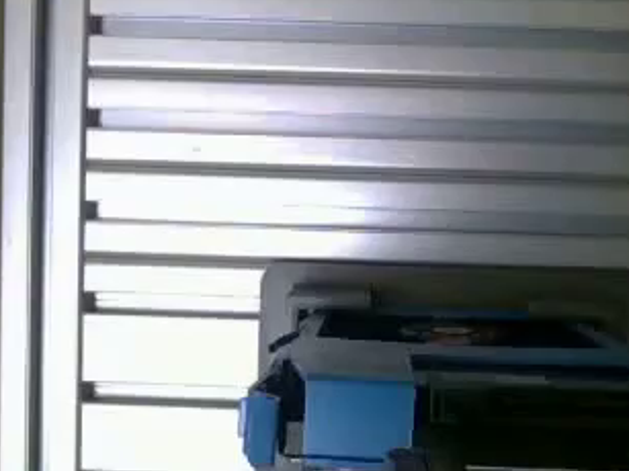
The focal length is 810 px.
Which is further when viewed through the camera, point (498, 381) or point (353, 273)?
point (353, 273)

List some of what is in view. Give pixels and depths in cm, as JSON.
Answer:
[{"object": "disk", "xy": [529, 420], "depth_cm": 19.1}]

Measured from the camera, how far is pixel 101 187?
0.354 m

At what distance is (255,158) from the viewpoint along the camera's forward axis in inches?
13.70

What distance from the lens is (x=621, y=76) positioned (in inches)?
13.14

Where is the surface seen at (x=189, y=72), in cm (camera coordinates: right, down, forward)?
(-5.3, -7.0, 35.1)

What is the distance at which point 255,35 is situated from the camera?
13.69 inches

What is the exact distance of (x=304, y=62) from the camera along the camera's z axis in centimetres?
34.5

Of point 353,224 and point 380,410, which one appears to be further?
point 353,224

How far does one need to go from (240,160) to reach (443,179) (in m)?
0.087

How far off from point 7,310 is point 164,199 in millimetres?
83

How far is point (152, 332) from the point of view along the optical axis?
1.158ft

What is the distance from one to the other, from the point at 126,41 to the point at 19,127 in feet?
0.192

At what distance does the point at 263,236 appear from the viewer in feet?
1.143

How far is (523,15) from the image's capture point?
1.104ft

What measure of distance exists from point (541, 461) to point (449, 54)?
0.199 meters

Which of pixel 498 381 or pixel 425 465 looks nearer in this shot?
pixel 425 465

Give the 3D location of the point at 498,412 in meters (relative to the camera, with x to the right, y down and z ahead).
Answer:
(0.044, 0.043, 0.192)
